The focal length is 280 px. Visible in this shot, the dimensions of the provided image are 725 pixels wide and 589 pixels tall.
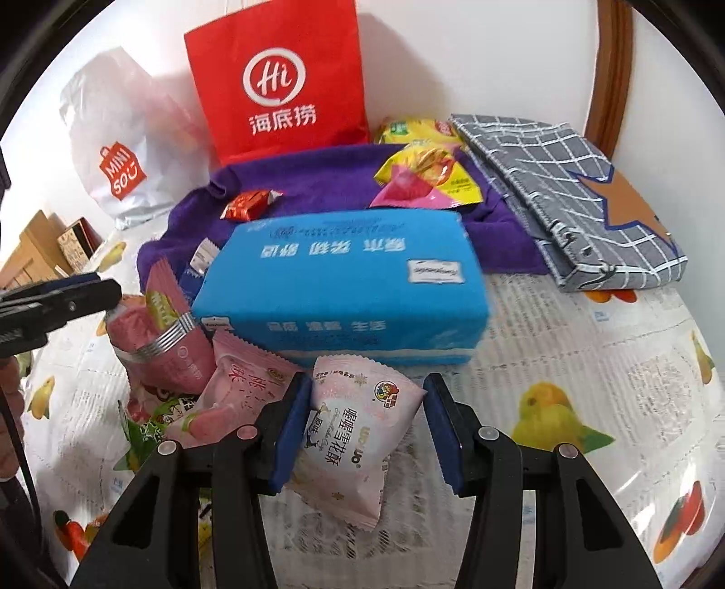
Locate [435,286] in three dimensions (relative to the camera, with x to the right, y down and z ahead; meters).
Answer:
(0.030, -0.010, 0.124)

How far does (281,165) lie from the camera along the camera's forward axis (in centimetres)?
33.2

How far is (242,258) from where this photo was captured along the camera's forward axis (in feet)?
0.479

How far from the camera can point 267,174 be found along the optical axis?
337mm

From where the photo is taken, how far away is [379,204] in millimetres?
243

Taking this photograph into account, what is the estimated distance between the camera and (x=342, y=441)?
9.3cm

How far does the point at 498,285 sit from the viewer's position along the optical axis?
19.9 cm

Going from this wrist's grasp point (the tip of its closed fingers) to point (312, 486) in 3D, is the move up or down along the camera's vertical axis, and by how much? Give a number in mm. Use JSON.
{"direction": "down", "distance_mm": 34}

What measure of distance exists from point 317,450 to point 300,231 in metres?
0.117

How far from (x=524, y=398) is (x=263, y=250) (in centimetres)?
17.4

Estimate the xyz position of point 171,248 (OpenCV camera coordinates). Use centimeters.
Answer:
(-17.8, -5.5, 20.2)

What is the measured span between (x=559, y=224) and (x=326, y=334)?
197 mm

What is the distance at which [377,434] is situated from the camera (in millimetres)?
95

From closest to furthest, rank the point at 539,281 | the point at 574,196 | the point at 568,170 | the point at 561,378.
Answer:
1. the point at 561,378
2. the point at 539,281
3. the point at 574,196
4. the point at 568,170

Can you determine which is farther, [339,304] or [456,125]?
[456,125]

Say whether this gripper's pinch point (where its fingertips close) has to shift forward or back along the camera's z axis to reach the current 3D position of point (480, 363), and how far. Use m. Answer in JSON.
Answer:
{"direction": "forward", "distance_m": 0.030}

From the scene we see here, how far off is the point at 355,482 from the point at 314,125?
380 mm

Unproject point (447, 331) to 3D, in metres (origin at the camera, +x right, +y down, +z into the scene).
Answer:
(0.037, 0.010, 0.126)

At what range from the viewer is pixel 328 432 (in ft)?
0.308

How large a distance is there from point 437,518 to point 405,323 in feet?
0.319

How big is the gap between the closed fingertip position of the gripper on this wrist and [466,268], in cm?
7.4

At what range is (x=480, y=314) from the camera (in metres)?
0.117

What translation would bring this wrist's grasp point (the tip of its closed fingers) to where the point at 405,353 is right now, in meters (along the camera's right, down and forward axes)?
(0.019, -0.013, 0.015)

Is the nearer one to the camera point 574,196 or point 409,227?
point 409,227

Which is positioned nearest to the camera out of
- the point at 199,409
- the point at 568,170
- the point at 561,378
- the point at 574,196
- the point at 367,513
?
the point at 367,513

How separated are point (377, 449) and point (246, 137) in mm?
405
